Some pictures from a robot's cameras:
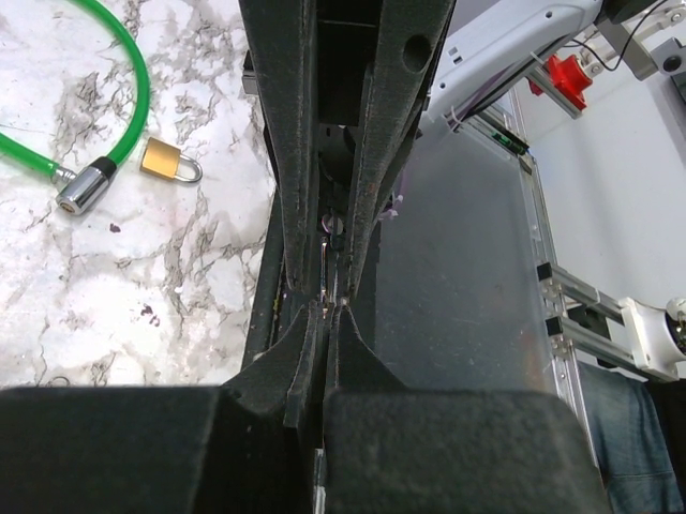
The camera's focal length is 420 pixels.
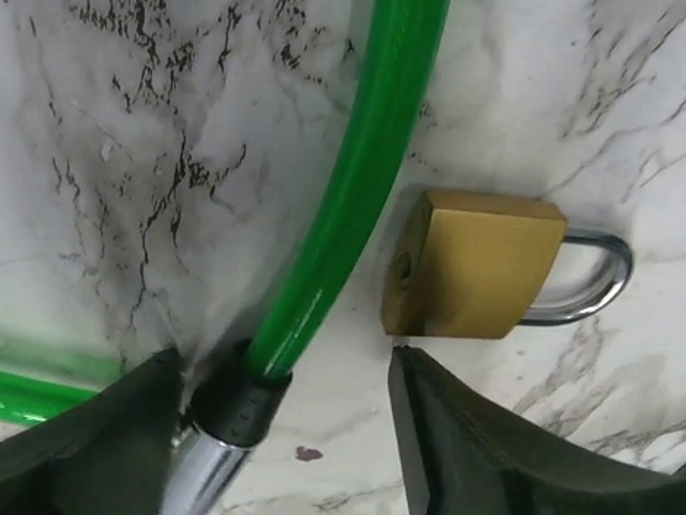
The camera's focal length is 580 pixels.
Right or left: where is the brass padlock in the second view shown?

Right.

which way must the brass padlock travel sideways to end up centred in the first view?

Right.

